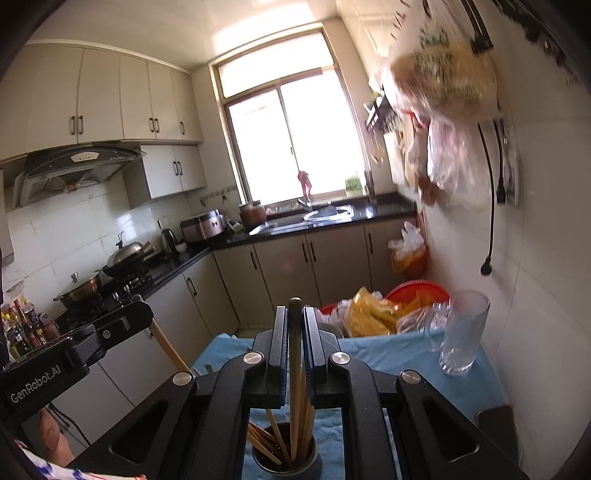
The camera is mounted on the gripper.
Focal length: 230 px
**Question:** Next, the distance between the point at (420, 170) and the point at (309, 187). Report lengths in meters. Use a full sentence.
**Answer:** distance from the point at (420, 170) to the point at (309, 187) is roughly 1.01m

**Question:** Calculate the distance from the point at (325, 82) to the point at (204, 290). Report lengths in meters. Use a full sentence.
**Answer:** The segment joining the point at (325, 82) and the point at (204, 290) has a length of 1.97m.

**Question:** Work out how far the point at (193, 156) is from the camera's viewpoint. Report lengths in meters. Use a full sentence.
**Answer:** Relative to the camera, the point at (193, 156) sits at a depth of 1.85m.

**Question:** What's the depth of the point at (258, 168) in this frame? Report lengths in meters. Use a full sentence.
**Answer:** The depth of the point at (258, 168) is 1.99m.

